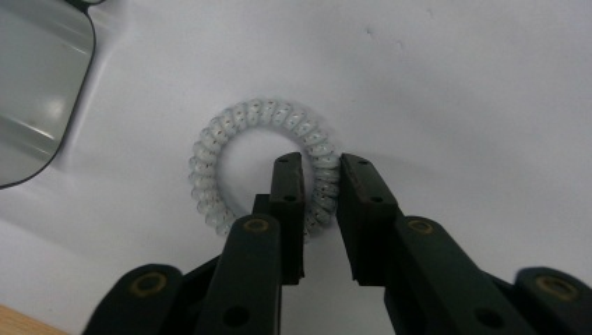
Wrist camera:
(1) Could you check which is nearer to the camera, the spot at pixel (458,274) or the spot at pixel (42,28)?
Solution: spot at pixel (458,274)
(2) How far from the camera would you say the spot at pixel (198,205) is (centimetres)? A rough figure will do. Just the number.
Solution: 11
(3) What's the 3D distance the spot at pixel (277,24) to the spot at pixel (570,271) (centimetres)? A rough figure will do. Just the number.
Solution: 14
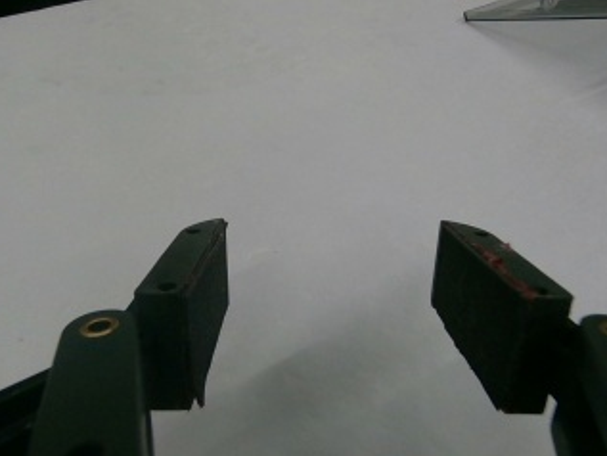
(4) Could you check which is nearer to the camera, the spot at pixel (556,20) or the spot at pixel (473,194)?
Solution: spot at pixel (473,194)
(5) How far from the camera would you say the spot at pixel (16,405) is (centimetres)? A rough figure will do. Just the number.
Solution: 6
(6) What's the 3D distance the spot at pixel (556,20) to the spot at pixel (140,156) (centimetres)? A rough figure will do. Just the number.
Solution: 28
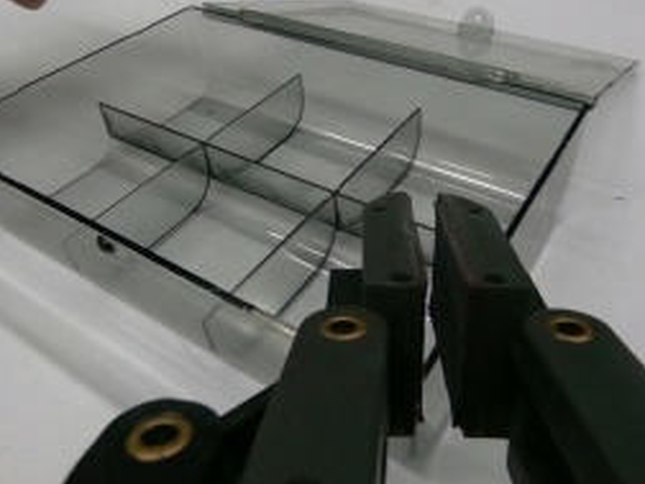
(7) Could you check which is nearer to the camera, the spot at pixel (403,323) or the spot at pixel (34,418)?
Solution: spot at pixel (403,323)
(8) How far from the camera would you say the spot at pixel (83,308) is (centimetres)? A rough figure will do. Just the number.
Solution: 19
(9) What's the 3D distance the spot at pixel (259,121) to the spot at pixel (34,418) (centimetres)? A rough figure will do. Just the number.
Solution: 13
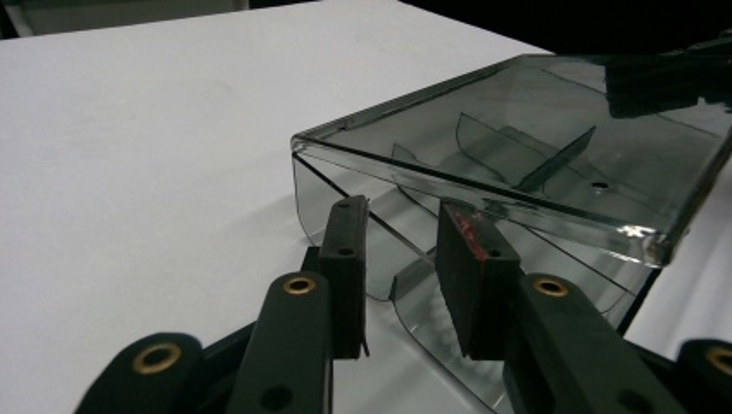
(10) Could you check which is nearer to the camera, the spot at pixel (190,138) or the spot at pixel (80,314)?
Solution: spot at pixel (80,314)
(11) How far from the camera would you say the spot at pixel (211,238) is (centimetres)? A rough figure will do. Just the number.
Solution: 17
(12) What's the 3D distance the spot at pixel (199,332) to the spot at pixel (80,314) (centimetres)? A rough figure will do. Just the number.
Solution: 4
